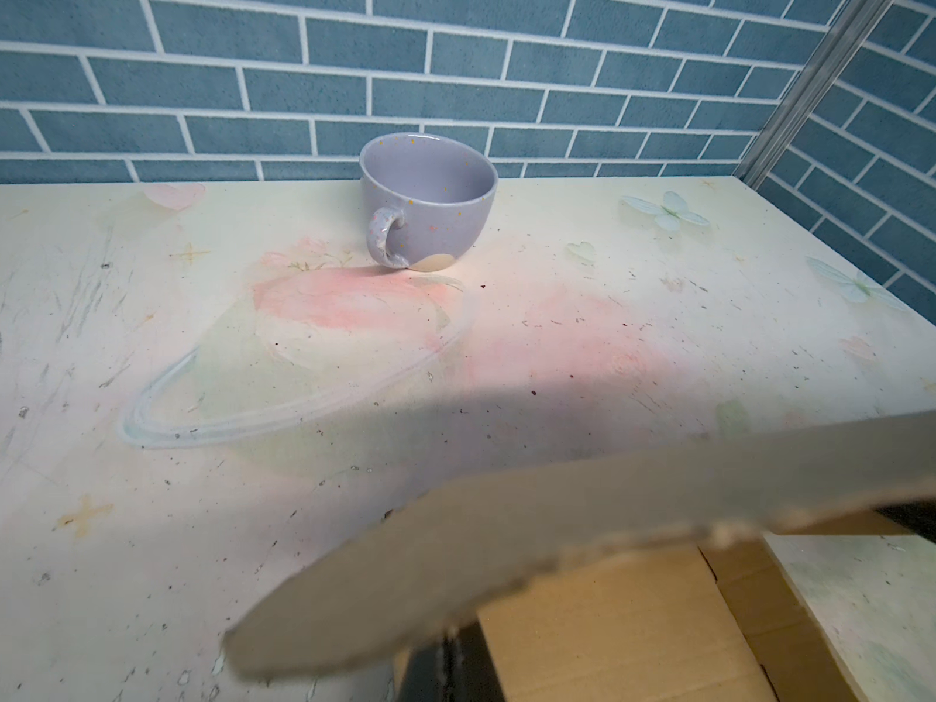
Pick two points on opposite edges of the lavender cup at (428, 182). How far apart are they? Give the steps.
Real span ≈ 12.7 cm
Edges: (427, 134), (432, 270)
Span in the image = √((432 − 427)² + (270 − 134)²) = 136 px
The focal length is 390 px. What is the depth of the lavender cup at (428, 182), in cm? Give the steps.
Depth = focal length × real span / span in the image = 390 × 12.7 / 136 = 36.4 cm
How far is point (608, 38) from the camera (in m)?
0.47
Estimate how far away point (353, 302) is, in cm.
34.1
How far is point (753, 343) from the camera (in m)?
0.39
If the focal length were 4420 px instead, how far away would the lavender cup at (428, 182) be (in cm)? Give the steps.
Depth = focal length × real span / span in the image = 4420 × 12.7 / 136 = 412.8 cm
